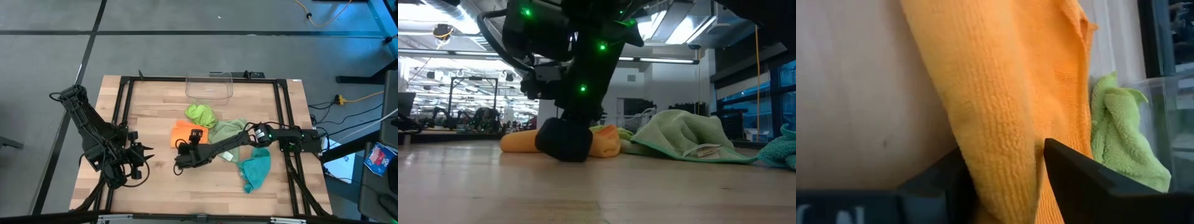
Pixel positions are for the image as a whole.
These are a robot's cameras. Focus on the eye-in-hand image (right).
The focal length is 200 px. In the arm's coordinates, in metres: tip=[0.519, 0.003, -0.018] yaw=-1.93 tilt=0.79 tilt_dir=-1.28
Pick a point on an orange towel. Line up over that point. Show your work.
Orange towel: at (1001, 168)
Spot straight below the gripper: (1014, 146)
Offset right in the image ≈ -0.029 m
Offset up in the image ≈ -0.005 m
Image right, in the arm's axes = (cos(yaw), sin(yaw)) = (cos(-1.93), sin(-1.93)) = (-0.352, -0.936)
Image up, in the arm's axes = (-sin(yaw), cos(yaw)) = (0.936, -0.352)
Move = offset right × image right + offset up × image up = -0.029 × (-0.352, -0.936) + (-0.005) × (0.936, -0.352) = (0.006, 0.029) m
Goal = tip + move = (0.519, 0.003) + (0.006, 0.029) = (0.525, 0.032) m
Distance to move = √(0.006² + 0.029²) = 0.030 m
Lined up to begin with (within 0.02 m)? 0.030 ≥ 0.02, so no
